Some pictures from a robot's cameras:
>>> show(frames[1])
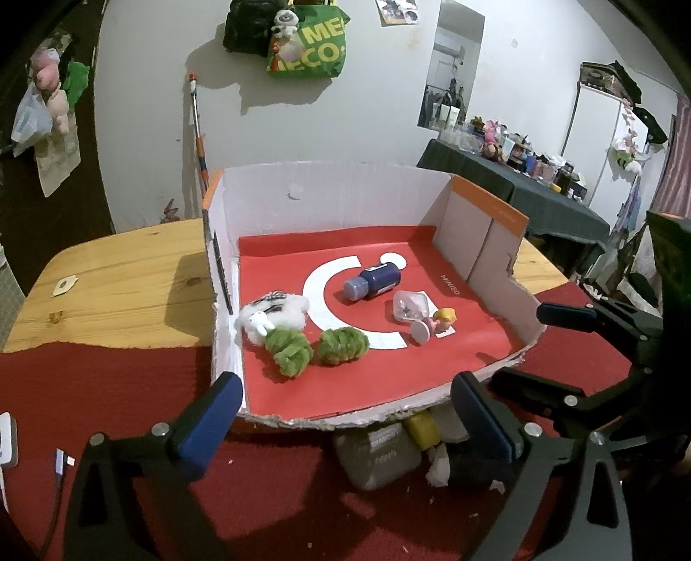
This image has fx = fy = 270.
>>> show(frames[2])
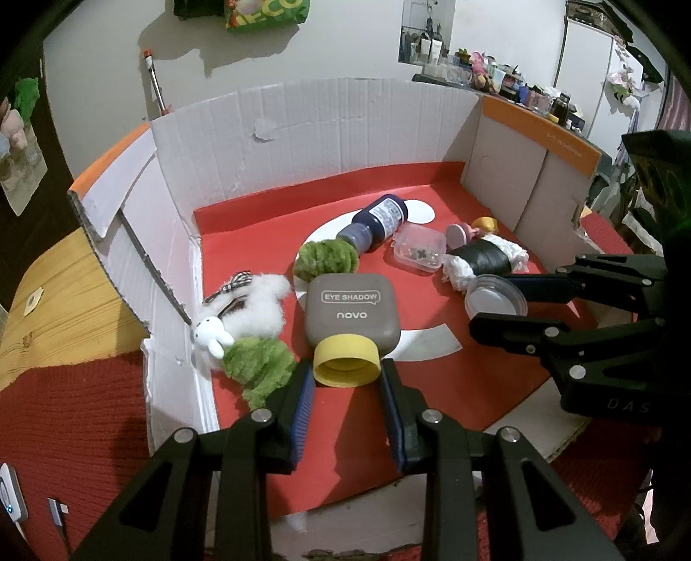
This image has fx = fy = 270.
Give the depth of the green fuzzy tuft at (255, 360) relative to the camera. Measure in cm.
11 centimeters
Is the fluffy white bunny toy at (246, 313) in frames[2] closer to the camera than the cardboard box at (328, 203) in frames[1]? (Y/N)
Y
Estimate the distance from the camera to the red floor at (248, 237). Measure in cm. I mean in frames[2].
18 centimeters
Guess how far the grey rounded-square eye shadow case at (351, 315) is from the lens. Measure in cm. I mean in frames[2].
12 centimeters
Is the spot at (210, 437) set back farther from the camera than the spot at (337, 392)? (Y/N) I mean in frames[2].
N
